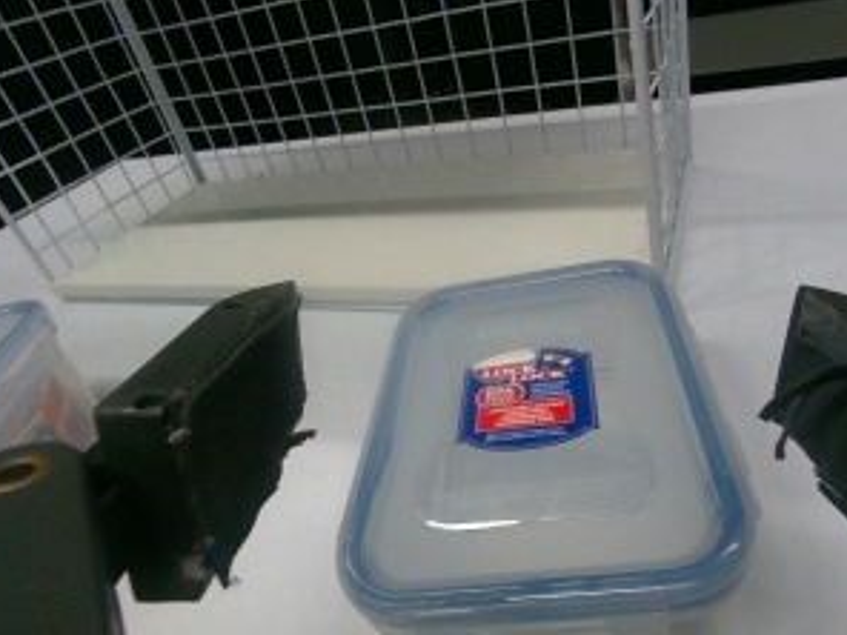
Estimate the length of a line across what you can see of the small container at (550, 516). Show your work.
Actual size ≈ 9.3 cm
Edge pixels: (367, 446), (731, 446)
Apparent size = 731 - 367 = 364 px
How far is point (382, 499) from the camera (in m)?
0.15
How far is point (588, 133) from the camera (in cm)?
42.5
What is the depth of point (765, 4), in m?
1.54
